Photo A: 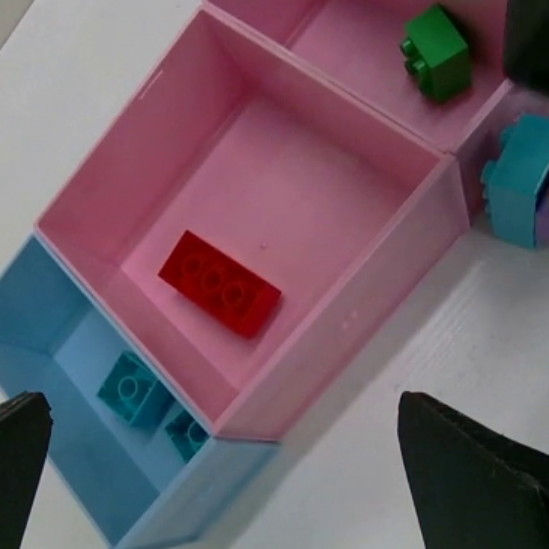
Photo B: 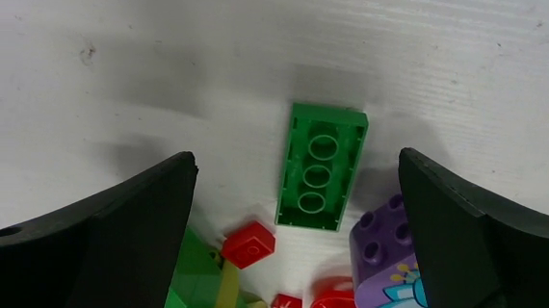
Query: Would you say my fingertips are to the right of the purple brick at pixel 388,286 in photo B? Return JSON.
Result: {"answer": false}
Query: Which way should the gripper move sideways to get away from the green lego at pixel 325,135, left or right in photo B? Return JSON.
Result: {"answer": "left"}
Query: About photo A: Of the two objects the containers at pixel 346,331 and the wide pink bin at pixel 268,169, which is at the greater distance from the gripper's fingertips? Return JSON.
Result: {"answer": "wide pink bin"}
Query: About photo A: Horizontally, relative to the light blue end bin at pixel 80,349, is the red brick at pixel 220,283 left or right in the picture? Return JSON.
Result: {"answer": "right"}
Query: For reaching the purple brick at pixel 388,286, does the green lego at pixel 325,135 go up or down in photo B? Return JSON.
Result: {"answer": "down"}
